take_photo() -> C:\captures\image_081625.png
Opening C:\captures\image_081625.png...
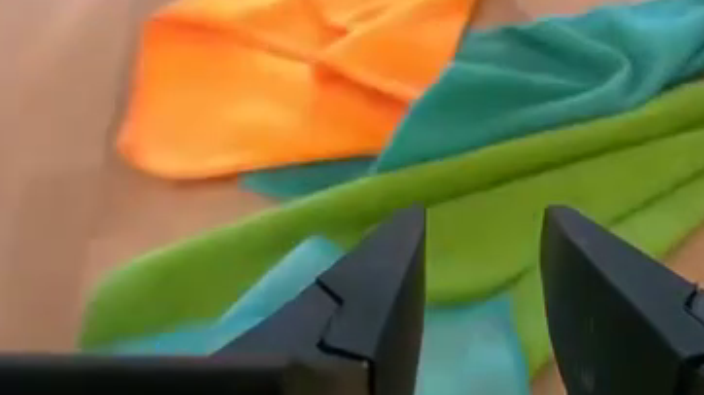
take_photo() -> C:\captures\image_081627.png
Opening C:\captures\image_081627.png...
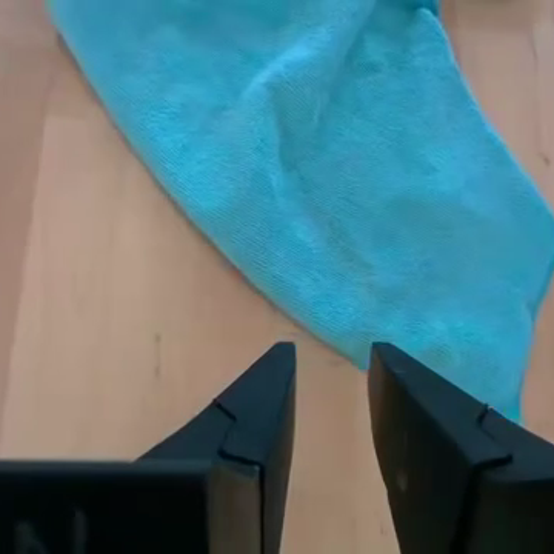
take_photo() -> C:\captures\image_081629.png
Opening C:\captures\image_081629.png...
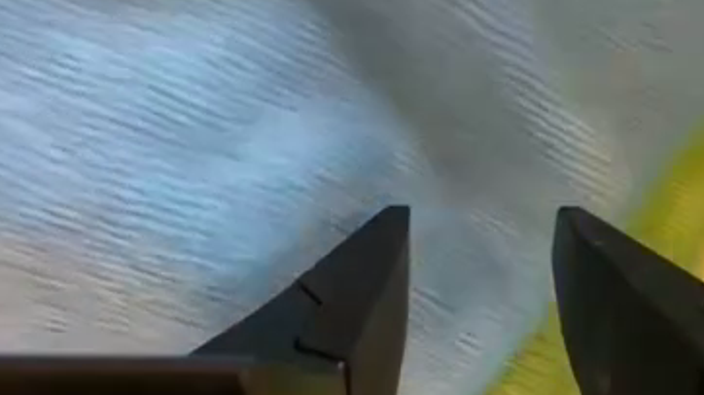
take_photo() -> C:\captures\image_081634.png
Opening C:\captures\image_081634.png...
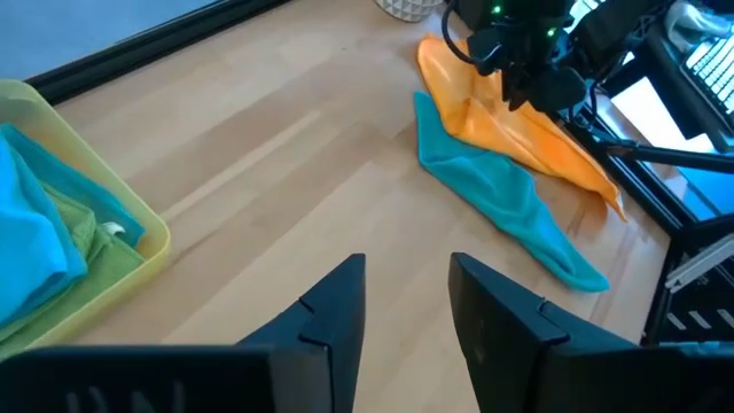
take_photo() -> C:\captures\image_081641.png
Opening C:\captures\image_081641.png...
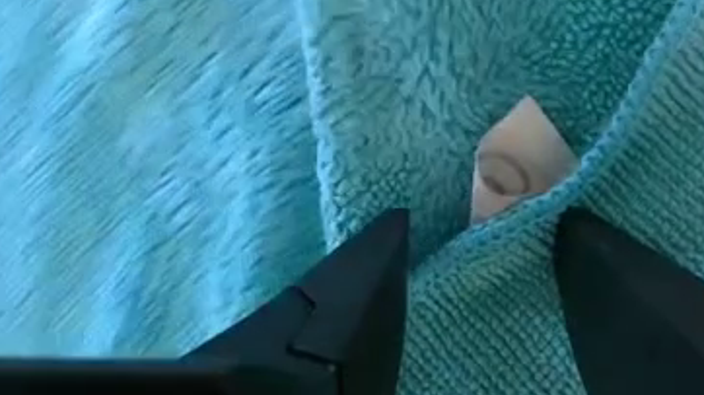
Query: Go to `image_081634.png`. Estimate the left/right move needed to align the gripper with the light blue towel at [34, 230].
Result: 11 inches left
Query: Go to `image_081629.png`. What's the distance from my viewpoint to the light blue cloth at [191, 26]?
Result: 4 inches
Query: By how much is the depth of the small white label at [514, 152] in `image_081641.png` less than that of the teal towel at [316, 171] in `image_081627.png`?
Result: 8 inches
